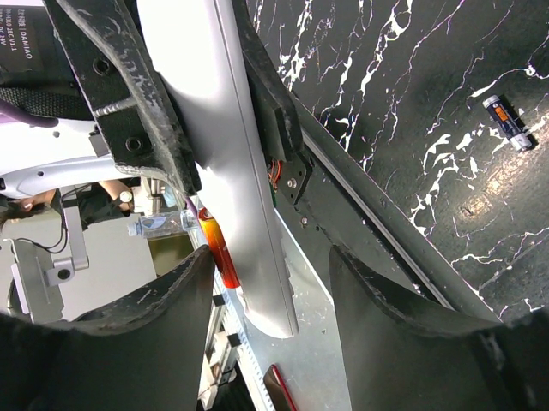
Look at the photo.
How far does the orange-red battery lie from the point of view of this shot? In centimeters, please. approx. 11.6cm
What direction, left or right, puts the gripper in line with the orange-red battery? left
